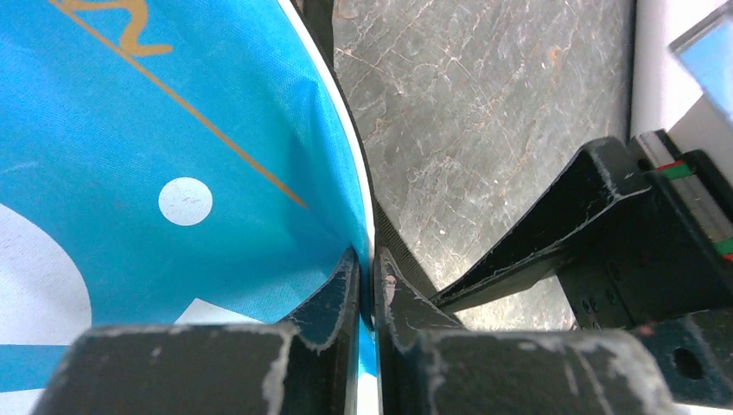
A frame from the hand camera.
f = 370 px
range to the spot at pixel (60, 132):
146 mm.
measured distance the spot at pixel (385, 55) to the spot at pixel (60, 132):
177 mm.
the spot at pixel (544, 141) z distance from camera:
354 mm.
spatial distance the spot at pixel (544, 141) to the spot at pixel (705, 157):
262 mm.
sensor-to-spot at pixel (327, 256) distance:
156 mm.
the spot at pixel (535, 214) or the spot at pixel (624, 95) in front:
The spot at pixel (535, 214).
